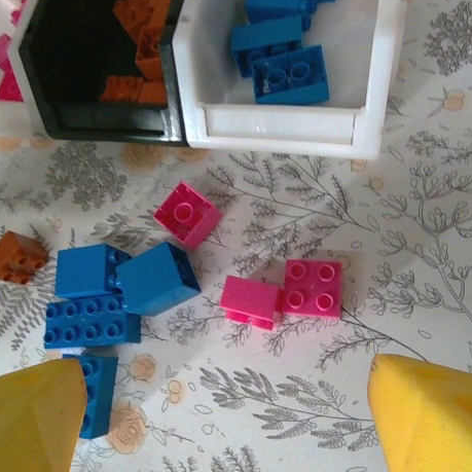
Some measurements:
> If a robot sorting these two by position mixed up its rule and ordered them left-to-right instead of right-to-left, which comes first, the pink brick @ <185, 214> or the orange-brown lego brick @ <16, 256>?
the orange-brown lego brick
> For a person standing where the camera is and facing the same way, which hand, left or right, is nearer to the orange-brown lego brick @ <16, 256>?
left
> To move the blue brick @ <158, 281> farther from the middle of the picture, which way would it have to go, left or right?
left
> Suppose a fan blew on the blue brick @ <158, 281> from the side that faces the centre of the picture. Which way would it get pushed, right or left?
left
